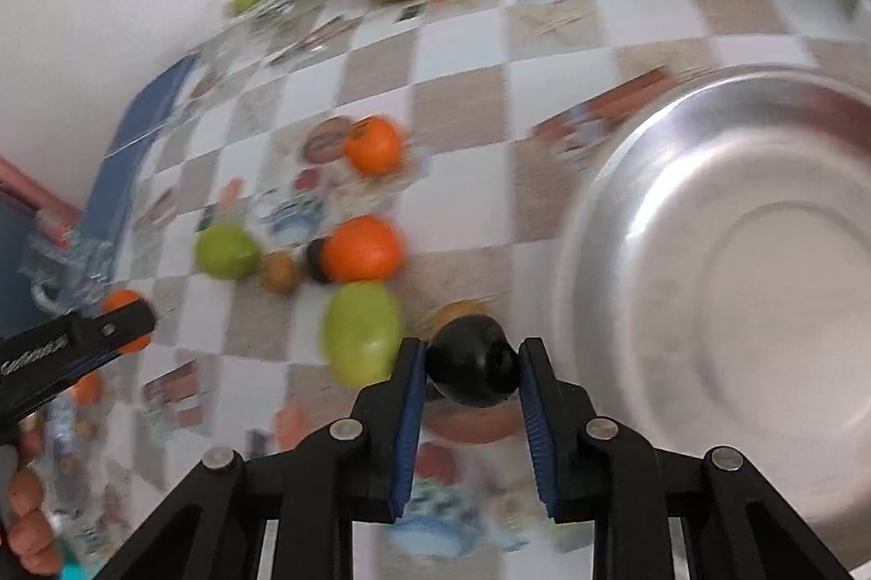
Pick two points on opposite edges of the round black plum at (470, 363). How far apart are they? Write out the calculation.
Actual size ≈ 2.8 cm
Edge pixels: (448, 322), (494, 405)
Size in pixels = √((494 - 448)² + (405 - 322)²) = 95 px
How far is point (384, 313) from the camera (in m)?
0.180
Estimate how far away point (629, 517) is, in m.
0.051
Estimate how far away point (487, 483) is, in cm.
16.4
